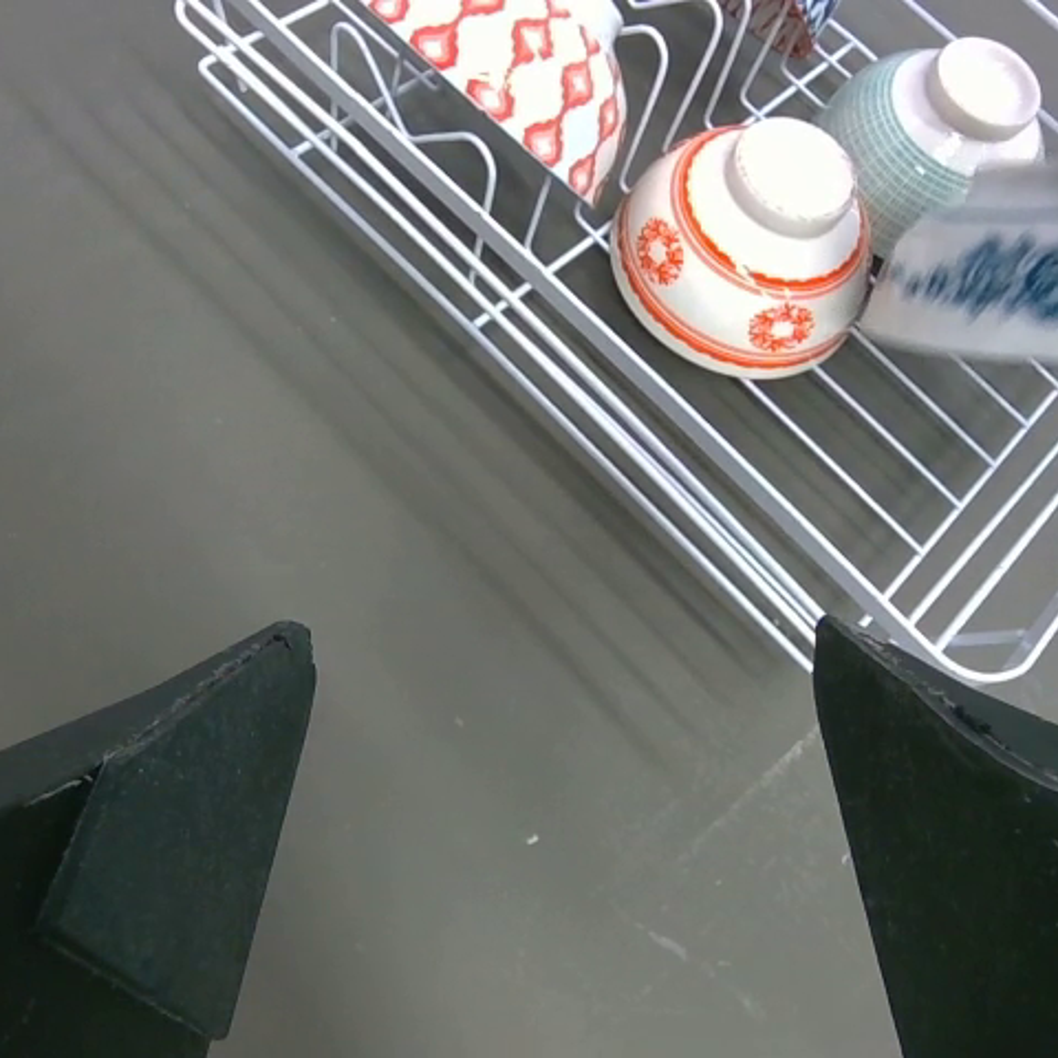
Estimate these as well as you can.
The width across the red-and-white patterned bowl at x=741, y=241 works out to 0.100 m.
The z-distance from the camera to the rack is 0.379 m.
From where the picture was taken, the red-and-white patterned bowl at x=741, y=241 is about 0.322 m away.
